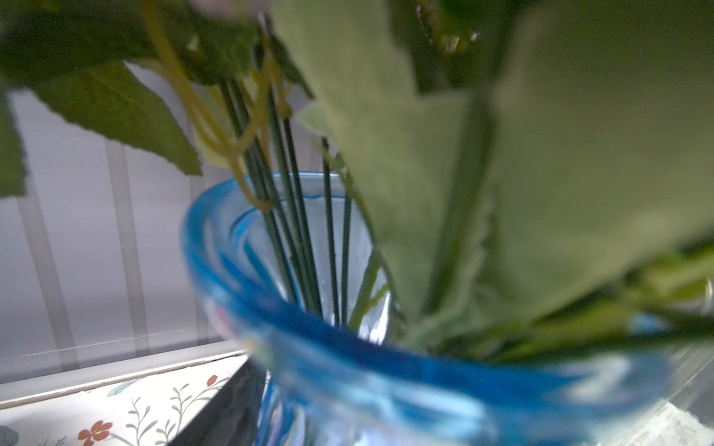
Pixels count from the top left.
depth of the orange flower at x=97, y=432
I'd estimate 193 millimetres.
How far left/right must the TCP travel to sit in line with the orange flower at x=97, y=432?
Around 199 millimetres to the left.
State the up/down offset of the orange flower at x=97, y=432 from the gripper's pointing line in the gripper frame.
Offset is 134 millimetres down.
